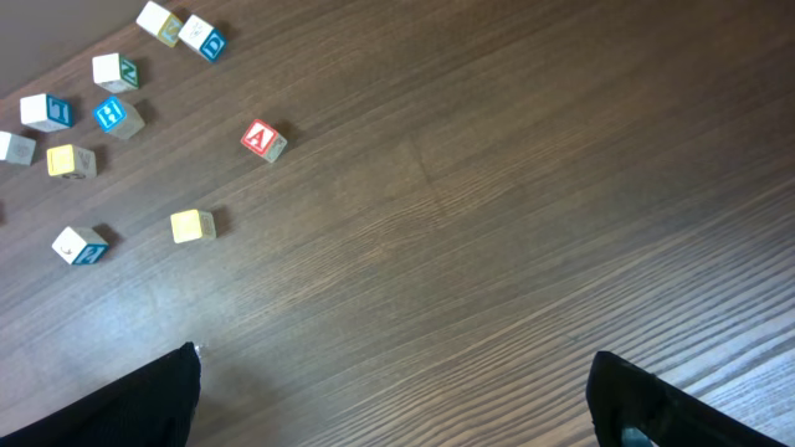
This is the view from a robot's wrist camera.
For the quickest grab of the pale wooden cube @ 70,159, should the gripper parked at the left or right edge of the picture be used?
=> Left
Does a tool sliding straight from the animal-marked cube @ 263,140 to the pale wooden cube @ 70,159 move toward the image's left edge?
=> Yes
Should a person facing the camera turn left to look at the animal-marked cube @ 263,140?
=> No
